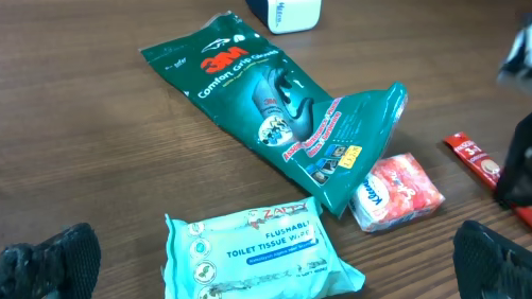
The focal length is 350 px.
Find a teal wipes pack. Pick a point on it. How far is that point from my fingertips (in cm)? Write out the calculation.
Where the fingertips would meet: at (274, 241), depth ≈ 9.5 cm
Teal wipes pack: at (257, 250), depth ≈ 22.6 cm
Forward = object depth − fingertip depth = 22.6 − 9.5 = 13.1 cm
Right of the fingertips ≈ -1.2 cm
Down from the fingertips ≈ 5.3 cm
Distance = √(forward² + right² + down²) = √(13.1² + (-1.2)² + 5.3²) = 14.2 cm
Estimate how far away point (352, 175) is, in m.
0.27
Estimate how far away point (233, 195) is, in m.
0.29
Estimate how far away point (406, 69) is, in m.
0.48
